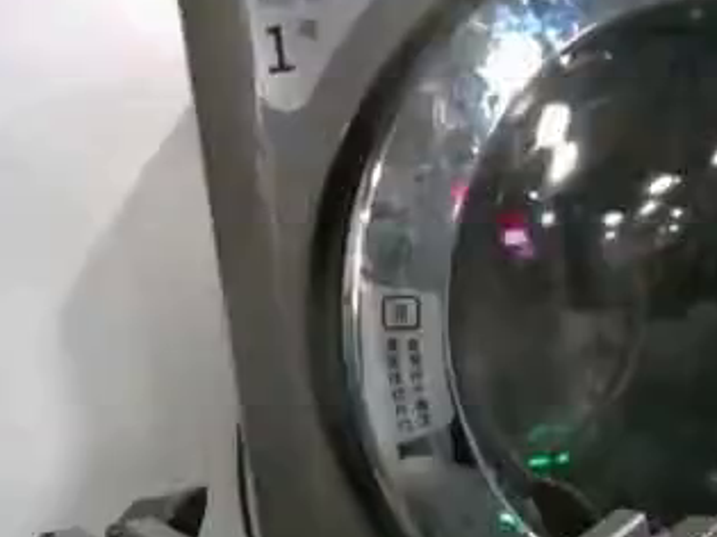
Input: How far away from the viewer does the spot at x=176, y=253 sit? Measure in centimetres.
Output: Roughly 132.4cm.
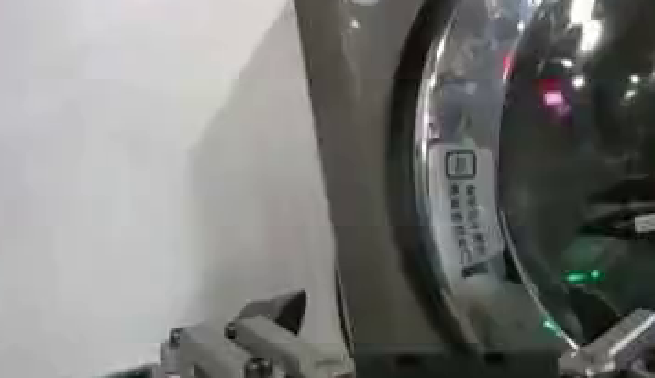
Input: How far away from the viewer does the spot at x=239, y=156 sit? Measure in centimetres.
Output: Roughly 134.7cm.
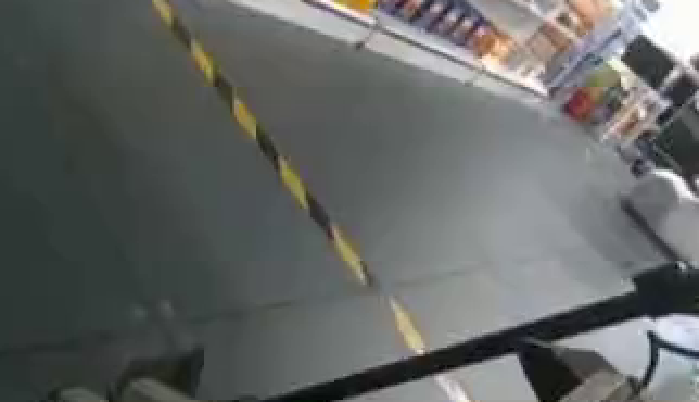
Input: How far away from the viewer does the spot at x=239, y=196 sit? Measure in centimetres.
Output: Roughly 123.1cm.
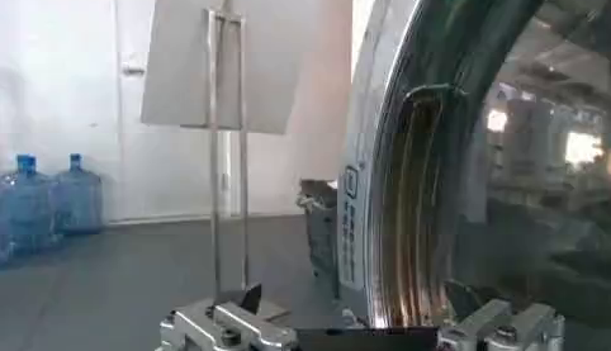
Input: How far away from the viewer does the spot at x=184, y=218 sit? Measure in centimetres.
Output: Roughly 373.4cm.
